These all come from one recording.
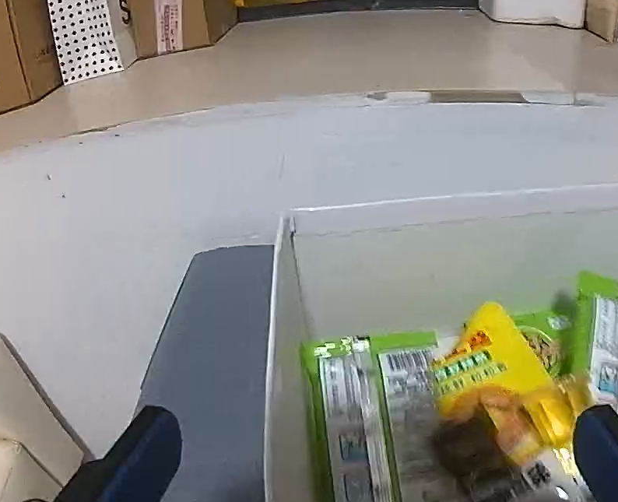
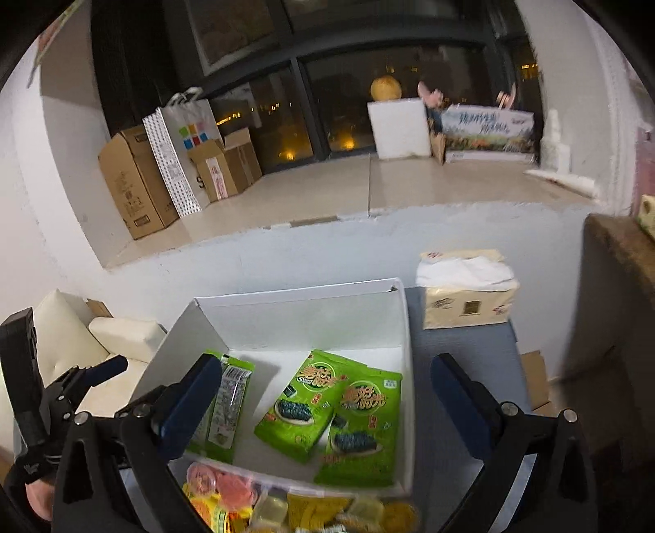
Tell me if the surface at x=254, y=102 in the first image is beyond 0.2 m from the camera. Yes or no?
yes
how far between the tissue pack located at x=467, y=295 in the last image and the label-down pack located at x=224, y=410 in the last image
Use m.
0.331 m
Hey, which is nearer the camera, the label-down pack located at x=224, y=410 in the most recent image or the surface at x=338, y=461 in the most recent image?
the surface at x=338, y=461 in the most recent image
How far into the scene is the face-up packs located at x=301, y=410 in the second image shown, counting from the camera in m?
0.266 m
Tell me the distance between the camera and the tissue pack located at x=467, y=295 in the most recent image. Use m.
0.279 m
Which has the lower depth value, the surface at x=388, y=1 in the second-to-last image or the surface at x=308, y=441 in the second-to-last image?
the surface at x=308, y=441 in the second-to-last image
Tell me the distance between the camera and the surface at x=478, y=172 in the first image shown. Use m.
0.425 m
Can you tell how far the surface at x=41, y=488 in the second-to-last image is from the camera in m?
0.628 m
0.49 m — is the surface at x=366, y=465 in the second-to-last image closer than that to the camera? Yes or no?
yes
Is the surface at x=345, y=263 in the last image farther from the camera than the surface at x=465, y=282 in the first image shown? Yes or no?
yes
